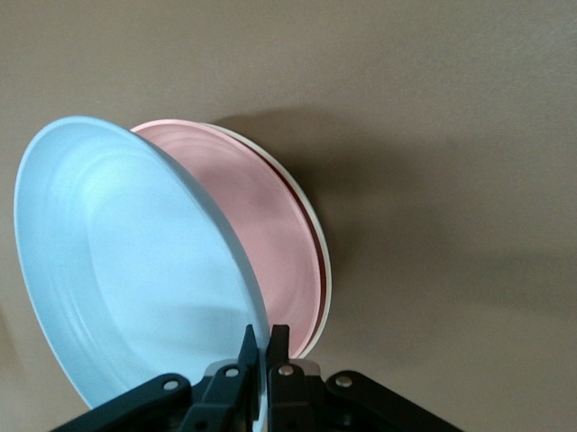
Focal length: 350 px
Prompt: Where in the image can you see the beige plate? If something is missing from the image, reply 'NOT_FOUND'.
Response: (x=323, y=261)

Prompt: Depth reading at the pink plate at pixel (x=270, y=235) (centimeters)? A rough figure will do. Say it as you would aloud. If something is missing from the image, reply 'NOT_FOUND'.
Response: Twenty-three centimetres.

